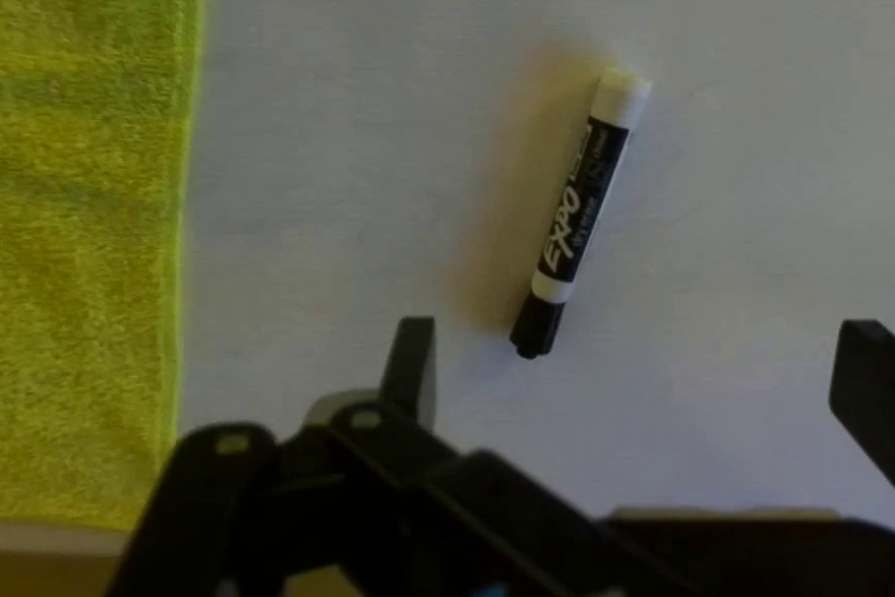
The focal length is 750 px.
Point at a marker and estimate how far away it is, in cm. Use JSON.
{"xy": [580, 194], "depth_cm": 29.3}
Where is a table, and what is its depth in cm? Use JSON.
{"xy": [787, 124], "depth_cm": 30.7}
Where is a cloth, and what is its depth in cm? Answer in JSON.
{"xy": [5, 206], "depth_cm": 27.2}
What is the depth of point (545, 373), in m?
0.34
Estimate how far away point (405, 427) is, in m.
0.11
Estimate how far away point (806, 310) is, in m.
0.34
